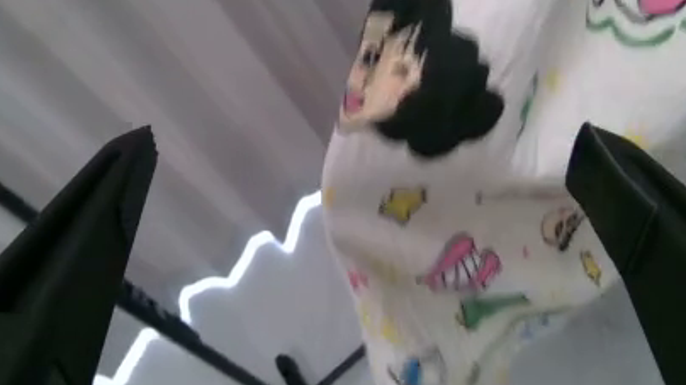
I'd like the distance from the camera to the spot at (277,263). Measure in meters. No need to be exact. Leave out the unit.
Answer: 1.47
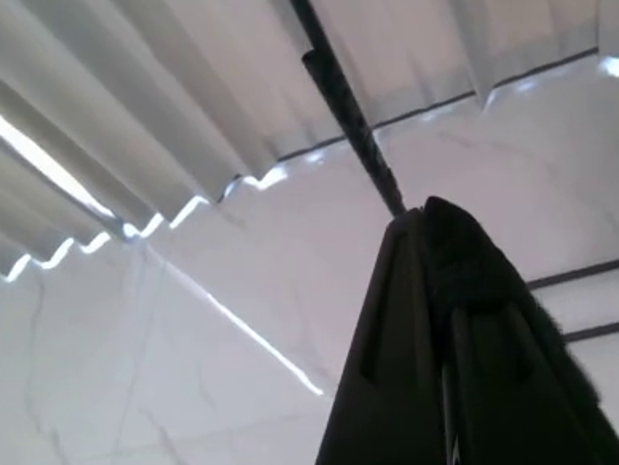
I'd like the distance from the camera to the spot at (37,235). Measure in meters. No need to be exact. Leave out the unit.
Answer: 1.89
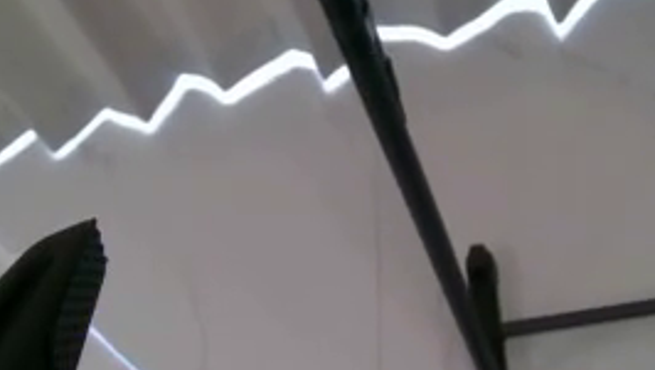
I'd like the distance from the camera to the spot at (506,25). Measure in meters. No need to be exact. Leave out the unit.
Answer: 1.31
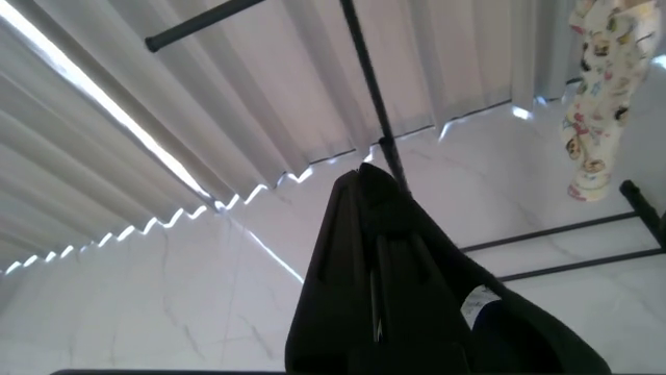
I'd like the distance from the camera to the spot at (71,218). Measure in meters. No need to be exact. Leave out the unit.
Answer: 1.91
